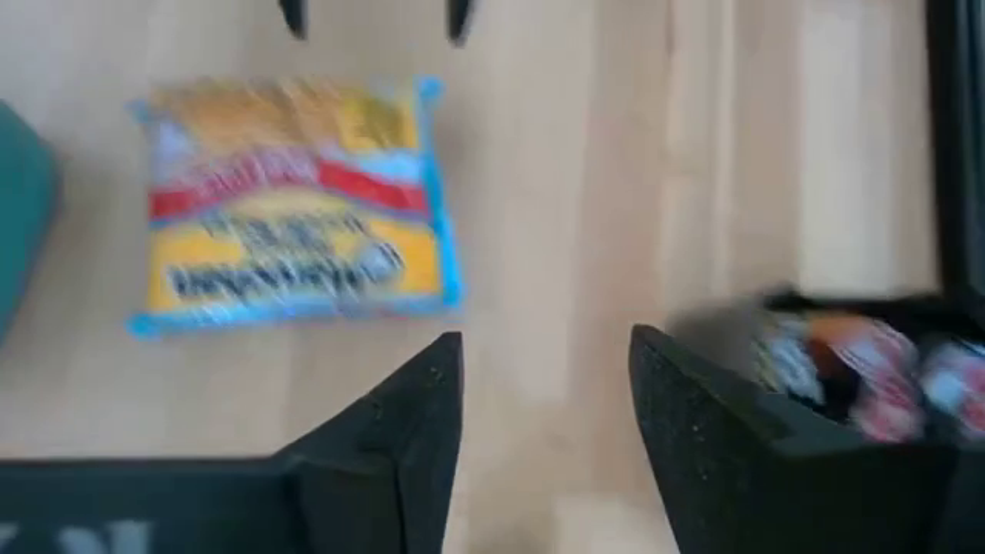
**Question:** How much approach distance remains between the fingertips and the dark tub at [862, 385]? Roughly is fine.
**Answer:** 6 cm.

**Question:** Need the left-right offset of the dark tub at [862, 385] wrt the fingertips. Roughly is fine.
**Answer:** Right 12 cm.

